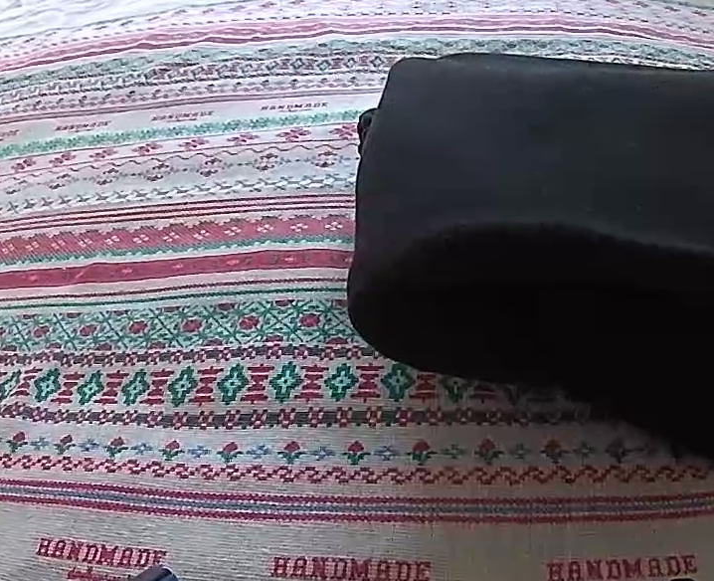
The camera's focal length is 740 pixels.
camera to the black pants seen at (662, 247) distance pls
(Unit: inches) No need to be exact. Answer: Around 6 inches
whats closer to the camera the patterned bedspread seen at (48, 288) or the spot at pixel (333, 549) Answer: The spot at pixel (333, 549)
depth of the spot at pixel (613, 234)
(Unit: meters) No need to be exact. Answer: Around 0.16 meters
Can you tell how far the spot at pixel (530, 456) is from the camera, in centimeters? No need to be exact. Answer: Around 19 centimeters
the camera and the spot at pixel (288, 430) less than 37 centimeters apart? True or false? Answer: True
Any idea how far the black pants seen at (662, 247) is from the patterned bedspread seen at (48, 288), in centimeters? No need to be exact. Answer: Around 23 centimeters
